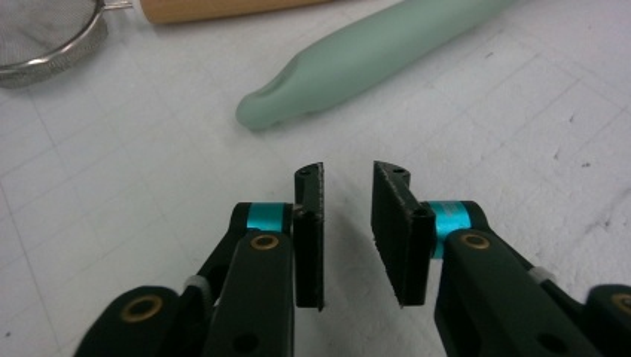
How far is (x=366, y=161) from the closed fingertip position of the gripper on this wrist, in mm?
20

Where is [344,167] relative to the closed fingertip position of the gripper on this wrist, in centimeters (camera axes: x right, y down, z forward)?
(0.2, -1.2, 0.9)

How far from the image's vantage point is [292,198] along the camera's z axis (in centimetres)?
11.8

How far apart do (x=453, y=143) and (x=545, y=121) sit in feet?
0.121

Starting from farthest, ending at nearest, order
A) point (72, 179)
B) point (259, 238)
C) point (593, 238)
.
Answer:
point (72, 179) → point (593, 238) → point (259, 238)

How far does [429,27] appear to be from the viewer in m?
0.126

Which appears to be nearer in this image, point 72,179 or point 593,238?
point 593,238

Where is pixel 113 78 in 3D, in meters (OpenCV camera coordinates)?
(-0.094, -0.047, 0.150)

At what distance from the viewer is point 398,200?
0.076 meters

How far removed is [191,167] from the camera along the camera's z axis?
4.99 inches

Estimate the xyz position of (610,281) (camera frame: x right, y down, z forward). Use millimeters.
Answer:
(89, 31, 97)

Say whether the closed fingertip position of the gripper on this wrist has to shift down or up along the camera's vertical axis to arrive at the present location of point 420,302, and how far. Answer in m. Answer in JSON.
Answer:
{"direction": "down", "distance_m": 0.021}

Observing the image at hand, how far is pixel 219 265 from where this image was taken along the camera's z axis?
7.2cm

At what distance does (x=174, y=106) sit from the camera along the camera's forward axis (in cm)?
14.0

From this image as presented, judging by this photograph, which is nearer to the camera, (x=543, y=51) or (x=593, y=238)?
(x=593, y=238)

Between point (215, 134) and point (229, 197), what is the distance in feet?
0.096

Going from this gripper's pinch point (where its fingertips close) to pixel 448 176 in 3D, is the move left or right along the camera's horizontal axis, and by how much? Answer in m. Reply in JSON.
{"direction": "right", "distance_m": 0.039}

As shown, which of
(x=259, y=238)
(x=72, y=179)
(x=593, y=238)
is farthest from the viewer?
(x=72, y=179)

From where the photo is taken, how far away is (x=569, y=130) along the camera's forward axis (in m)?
0.120

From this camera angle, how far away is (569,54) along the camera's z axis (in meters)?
0.135

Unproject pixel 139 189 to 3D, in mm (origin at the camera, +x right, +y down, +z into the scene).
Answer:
(-68, 4, 124)

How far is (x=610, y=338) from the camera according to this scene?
5.0 centimetres

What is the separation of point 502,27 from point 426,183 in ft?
0.289

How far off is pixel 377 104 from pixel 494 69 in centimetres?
5.3

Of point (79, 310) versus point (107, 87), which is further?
point (107, 87)

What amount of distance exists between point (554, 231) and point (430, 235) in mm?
64

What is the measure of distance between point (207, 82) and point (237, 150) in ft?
0.132
